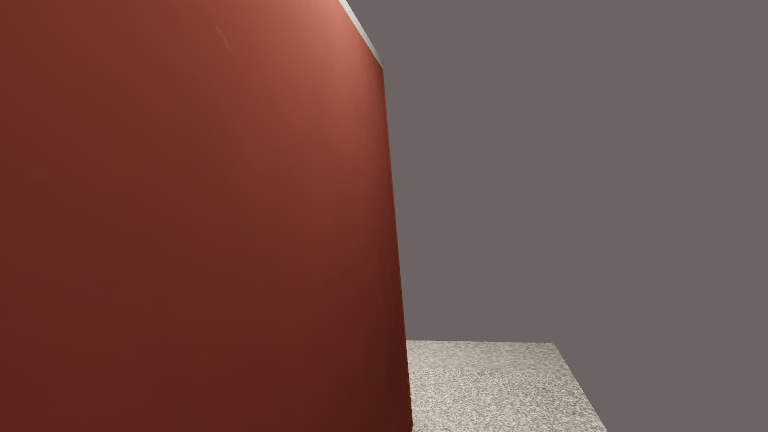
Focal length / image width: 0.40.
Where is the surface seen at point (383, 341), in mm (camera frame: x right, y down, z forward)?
(-2, 532, 1374)

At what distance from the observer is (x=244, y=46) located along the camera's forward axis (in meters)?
0.65

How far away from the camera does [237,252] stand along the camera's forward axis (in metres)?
0.58

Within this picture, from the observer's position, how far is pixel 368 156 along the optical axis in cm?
139.2

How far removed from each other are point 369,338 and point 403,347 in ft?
1.84

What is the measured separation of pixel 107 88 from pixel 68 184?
13.0 centimetres

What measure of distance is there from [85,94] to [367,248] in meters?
0.98

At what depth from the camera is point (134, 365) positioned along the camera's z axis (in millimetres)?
398

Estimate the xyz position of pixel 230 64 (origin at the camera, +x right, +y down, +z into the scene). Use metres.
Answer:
(-0.289, -0.285, 0.609)

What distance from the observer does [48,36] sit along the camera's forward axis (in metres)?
0.34

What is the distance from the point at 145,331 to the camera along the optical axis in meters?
0.41

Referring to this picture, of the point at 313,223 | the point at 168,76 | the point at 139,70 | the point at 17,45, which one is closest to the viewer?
the point at 17,45

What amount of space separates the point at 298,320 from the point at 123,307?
40.7cm

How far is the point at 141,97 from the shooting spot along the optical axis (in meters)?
0.43

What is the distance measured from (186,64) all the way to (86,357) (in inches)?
16.70

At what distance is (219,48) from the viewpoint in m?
0.58

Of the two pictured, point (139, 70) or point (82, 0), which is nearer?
point (82, 0)

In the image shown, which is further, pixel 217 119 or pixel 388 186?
pixel 388 186

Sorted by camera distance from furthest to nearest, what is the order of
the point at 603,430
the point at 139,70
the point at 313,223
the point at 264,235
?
the point at 603,430 → the point at 313,223 → the point at 264,235 → the point at 139,70

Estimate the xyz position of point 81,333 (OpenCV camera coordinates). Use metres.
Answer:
(-0.325, 0.126, 0.348)

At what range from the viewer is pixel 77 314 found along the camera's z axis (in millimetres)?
346

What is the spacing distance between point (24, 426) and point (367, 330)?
3.169 feet

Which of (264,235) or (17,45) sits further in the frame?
(264,235)
